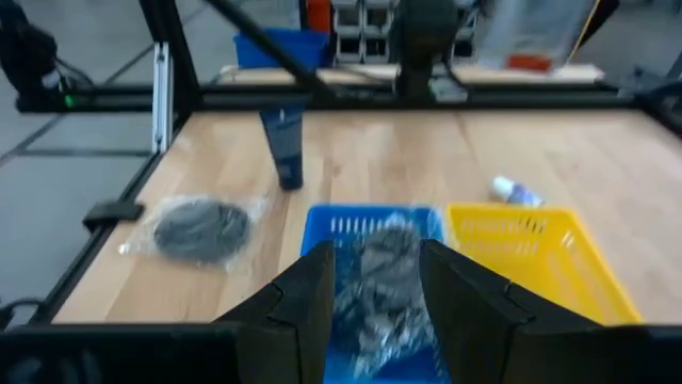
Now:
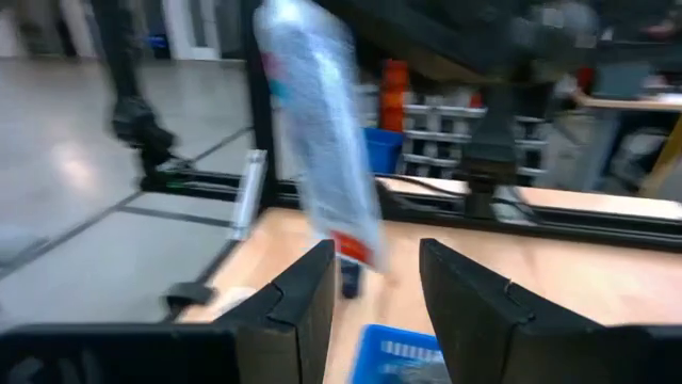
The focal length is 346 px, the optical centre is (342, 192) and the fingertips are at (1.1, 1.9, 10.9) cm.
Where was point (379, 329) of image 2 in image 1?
[326, 206]
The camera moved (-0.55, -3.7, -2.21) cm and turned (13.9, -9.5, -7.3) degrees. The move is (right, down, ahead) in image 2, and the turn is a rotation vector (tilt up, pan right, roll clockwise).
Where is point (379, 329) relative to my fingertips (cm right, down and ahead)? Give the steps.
Same point in image 1: (326, 206)
Lens distortion: small
Corrected for the turn = (326, 206) rotated by (-13.9, 9.5, 7.3) degrees = (377, 294)
Disparity in y = 294 - 329 = -35 px
Pixels from centre = 294 - 192 = 102 px
Depth = (focal length * move down - pixels from centre * move ahead) / disparity = (346 * (-3.7) - 102 * (-2.21)) / (-35) = (-1280.2 - (-225.42)) / (-35) = -1054.78 / (-35) = 30.1 cm
Right of the camera = (x - centre x) * depth / focal length = (379 - 342) * 30.1 / 346 = 3.2 cm
Down from the camera = (y - centre y) * depth / focal length = (329 - 192) * 30.1 / 346 = 11.9 cm
Offset = (right, down, depth) - fingertips = (3.2, 11.9, 30.1) - (1.1, 1.9, 10.9) = (2.1, 10.0, 19.2) cm
Between the fingers? no
